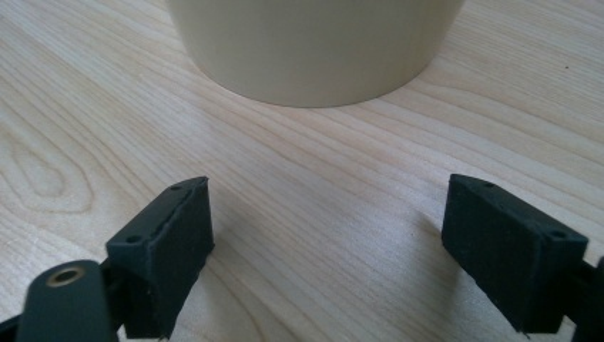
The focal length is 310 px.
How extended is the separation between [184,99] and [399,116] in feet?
0.299

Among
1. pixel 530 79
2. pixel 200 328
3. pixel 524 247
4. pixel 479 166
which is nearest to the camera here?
pixel 524 247

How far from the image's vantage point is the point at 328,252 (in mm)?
101

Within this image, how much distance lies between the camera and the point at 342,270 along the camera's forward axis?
3.86 inches

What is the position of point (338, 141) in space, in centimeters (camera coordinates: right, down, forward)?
(1.4, -1.1, 12.1)

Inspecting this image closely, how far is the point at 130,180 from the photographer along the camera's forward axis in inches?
4.47

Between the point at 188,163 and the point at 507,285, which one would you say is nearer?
the point at 507,285

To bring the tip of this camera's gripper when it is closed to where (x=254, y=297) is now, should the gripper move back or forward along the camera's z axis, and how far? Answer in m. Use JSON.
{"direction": "back", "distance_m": 0.018}

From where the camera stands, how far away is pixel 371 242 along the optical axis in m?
0.102

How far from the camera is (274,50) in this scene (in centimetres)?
10.5

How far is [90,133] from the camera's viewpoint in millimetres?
124

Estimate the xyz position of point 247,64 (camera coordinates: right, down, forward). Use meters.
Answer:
(-0.020, -0.039, 0.115)

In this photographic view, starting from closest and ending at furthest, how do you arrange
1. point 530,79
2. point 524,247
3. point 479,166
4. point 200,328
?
point 524,247
point 200,328
point 479,166
point 530,79

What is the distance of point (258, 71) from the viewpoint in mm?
115

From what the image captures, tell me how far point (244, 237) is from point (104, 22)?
140 millimetres

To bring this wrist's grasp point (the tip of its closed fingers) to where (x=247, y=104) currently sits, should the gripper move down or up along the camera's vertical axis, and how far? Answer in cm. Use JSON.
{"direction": "up", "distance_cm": 3.4}

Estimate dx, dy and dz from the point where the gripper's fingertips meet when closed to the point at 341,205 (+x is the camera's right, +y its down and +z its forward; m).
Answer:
(0.005, 0.006, -0.004)

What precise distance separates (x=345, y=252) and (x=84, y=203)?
0.305ft

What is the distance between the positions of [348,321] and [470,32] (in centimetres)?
14.7

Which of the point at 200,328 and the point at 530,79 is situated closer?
the point at 200,328

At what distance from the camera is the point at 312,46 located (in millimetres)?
102

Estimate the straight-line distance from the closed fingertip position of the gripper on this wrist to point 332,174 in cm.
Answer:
0.6

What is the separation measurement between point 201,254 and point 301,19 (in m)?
0.074

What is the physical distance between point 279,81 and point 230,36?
0.024m

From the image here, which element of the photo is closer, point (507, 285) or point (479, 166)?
point (507, 285)

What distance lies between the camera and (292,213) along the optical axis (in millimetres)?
107

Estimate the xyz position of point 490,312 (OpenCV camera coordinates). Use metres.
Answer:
(0.056, 0.042, 0.092)
